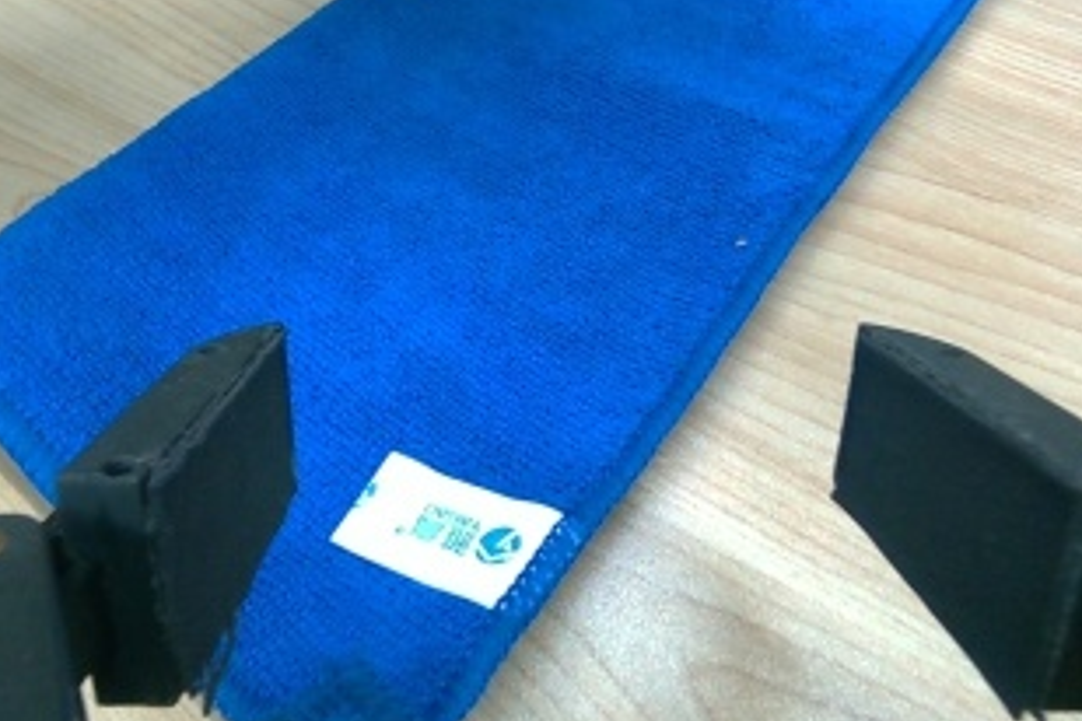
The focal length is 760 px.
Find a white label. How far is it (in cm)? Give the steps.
Pixel: (456, 537)
Endpoints: (357, 499), (525, 559)
Apparent size = sqrt((525 - 357)^2 + (559 - 499)^2) = 178 px
True size: about 3.4 cm
Distance from the camera = focal length * true size / apparent size = 760 * 3.4 / 178 = 14.5 cm
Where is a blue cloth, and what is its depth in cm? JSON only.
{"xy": [498, 183], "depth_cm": 18.6}
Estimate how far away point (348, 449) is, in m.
0.151
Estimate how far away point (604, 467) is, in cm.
14.3
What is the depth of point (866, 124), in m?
0.187
